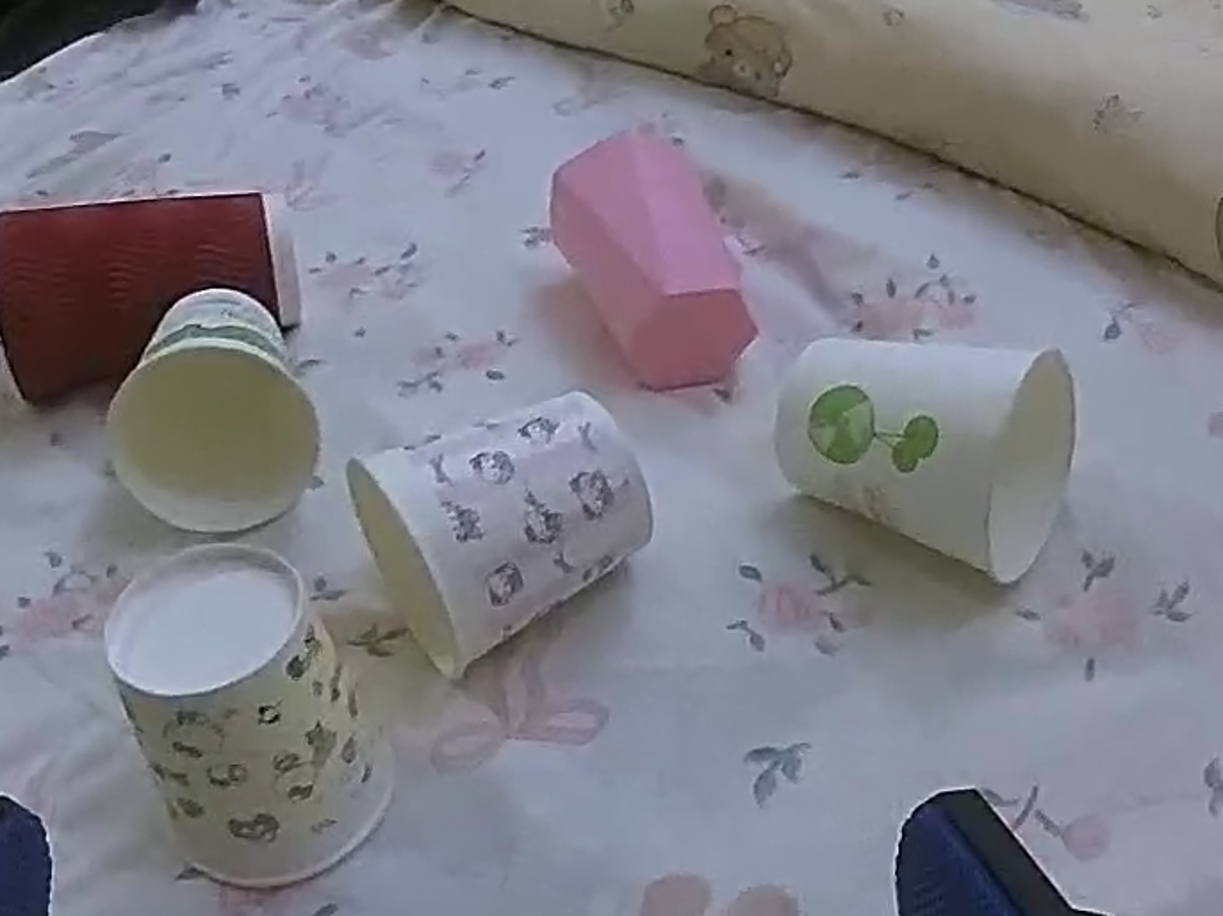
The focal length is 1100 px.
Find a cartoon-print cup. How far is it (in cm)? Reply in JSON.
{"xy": [262, 749], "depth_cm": 25.7}
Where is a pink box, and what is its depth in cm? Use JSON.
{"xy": [639, 234], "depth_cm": 39.7}
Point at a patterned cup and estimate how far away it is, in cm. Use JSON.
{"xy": [213, 419], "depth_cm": 35.8}
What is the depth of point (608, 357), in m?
0.424
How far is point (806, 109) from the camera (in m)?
0.512
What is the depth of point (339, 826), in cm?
28.1
